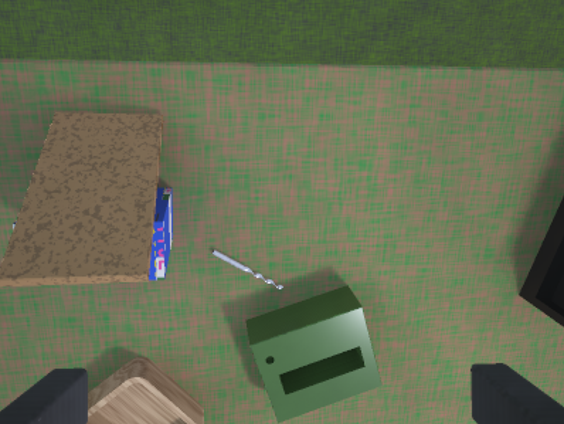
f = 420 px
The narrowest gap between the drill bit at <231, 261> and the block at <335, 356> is 15 millimeters.
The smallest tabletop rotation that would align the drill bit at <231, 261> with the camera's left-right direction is 34 degrees.
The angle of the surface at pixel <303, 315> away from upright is 0 degrees.
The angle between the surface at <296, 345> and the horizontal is 0 degrees.
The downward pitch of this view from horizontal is 69 degrees.
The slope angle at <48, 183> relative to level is 57 degrees.
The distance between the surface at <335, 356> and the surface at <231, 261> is 109 millimeters.
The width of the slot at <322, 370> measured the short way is 18 millimeters.
